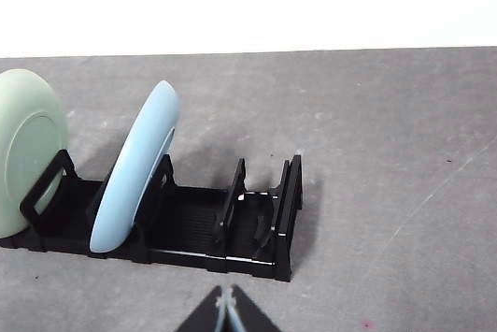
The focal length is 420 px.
| the blue plate actual length (inches) | 7.0 |
| point-to-point distance the blue plate at [151, 132]–the rack at [234, 229] (inches) | 6.8 |
